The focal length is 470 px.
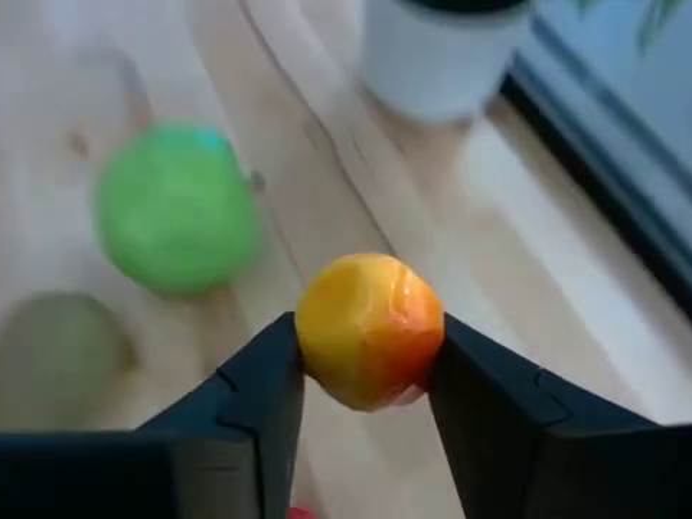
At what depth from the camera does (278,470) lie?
7.4 centimetres

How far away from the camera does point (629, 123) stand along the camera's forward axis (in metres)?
0.338

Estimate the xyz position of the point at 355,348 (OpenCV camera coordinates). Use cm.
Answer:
(0.2, 1.6, 8.7)

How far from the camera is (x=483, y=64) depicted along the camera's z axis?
0.257 metres

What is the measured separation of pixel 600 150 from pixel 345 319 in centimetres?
26.8

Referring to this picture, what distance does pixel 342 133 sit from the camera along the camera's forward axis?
0.306m

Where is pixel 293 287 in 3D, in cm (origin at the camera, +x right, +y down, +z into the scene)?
(-2.8, 1.5, 25.2)

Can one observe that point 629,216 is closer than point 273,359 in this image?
No

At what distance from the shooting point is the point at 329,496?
207mm

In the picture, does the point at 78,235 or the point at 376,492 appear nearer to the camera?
the point at 376,492

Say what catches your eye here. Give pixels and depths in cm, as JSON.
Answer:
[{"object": "small orange-yellow fruit", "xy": [368, 330], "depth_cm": 8.8}]

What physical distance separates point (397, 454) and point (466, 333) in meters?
0.145

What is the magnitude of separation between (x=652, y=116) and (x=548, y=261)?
0.165 metres

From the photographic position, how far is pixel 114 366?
0.202m

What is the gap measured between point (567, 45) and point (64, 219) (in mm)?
382

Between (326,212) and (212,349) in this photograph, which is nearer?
(212,349)

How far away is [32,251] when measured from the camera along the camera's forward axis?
0.822ft

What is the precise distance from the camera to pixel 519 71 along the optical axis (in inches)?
12.53
